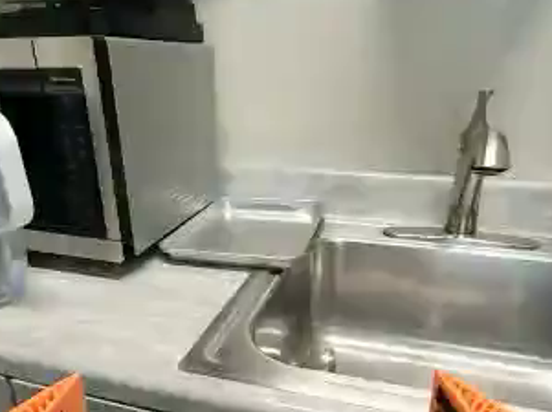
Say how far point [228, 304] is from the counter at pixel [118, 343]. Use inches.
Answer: roughly 5.8 inches
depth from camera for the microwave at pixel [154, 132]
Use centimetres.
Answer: roughly 66.5 centimetres
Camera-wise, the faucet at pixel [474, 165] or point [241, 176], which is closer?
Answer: the faucet at pixel [474, 165]
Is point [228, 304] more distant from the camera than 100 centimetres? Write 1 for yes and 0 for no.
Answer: 0
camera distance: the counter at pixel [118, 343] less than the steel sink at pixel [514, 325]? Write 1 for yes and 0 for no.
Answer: 1
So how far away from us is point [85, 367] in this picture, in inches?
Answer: roughly 17.1 inches
